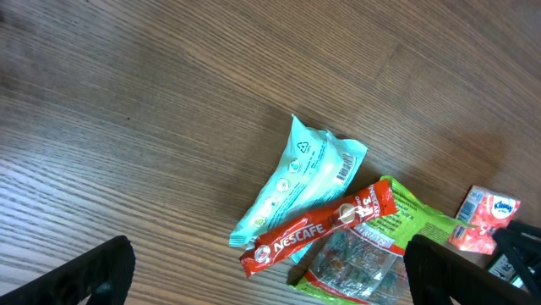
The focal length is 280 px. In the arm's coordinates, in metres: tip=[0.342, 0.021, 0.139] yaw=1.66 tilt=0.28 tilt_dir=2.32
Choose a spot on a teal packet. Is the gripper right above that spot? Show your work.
Teal packet: pixel (319, 162)
Where the gripper would land: (230, 143)
Gap right in the image ≈ 0.071 m
Gap up in the image ≈ -0.011 m
Image right, in the arm's axes = (cos(yaw), sin(yaw)) = (cos(1.66), sin(1.66)) = (-0.089, 0.996)
Image up, in the arm's axes = (-sin(yaw), cos(yaw)) = (-0.996, -0.089)
Move = gap right · image right + gap up · image up = 0.071 · (-0.089, 0.996) + (-0.011) · (-0.996, -0.089) = (0.005, 0.072) m
Target = tip + move = (0.342, 0.021) + (0.005, 0.072) = (0.347, 0.093) m
Length of the move = √(0.005² + 0.072²) = 0.072 m
Lined up (within 0.02 m)? 0.072 ≥ 0.02, so no
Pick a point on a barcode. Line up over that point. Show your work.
Barcode: pixel (468, 207)
Where the gripper would land: (230, 143)
Gap right in the image ≈ 0.280 m
Gap up in the image ≈ -0.091 m
Image right, in the arm's axes = (cos(yaw), sin(yaw)) = (cos(1.66), sin(1.66)) = (-0.089, 0.996)
Image up, in the arm's axes = (-sin(yaw), cos(yaw)) = (-0.996, -0.089)
Move = gap right · image right + gap up · image up = 0.280 · (-0.089, 0.996) + (-0.091) · (-0.996, -0.089) = (0.066, 0.287) m
Target = tip + move = (0.342, 0.021) + (0.066, 0.287) = (0.408, 0.308) m
Length of the move = √(0.066² + 0.287²) = 0.294 m
Lined up before moving (within 0.02 m)? 0.294 ≥ 0.02, so no
